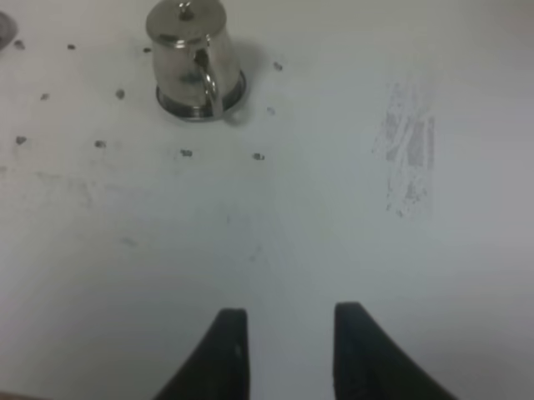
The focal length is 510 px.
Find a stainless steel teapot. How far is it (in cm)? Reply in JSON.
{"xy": [198, 75], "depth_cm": 45.6}
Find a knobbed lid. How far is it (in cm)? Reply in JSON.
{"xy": [177, 22], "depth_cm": 43.9}
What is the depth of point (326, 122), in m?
0.496
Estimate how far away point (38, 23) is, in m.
0.609
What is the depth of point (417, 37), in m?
0.562
